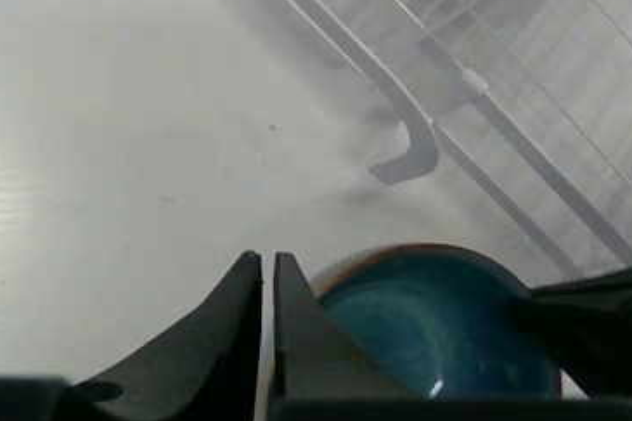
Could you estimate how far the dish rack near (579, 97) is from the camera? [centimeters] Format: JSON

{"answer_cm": 50.0}

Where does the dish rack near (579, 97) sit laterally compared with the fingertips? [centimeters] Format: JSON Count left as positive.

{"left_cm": -21.3}

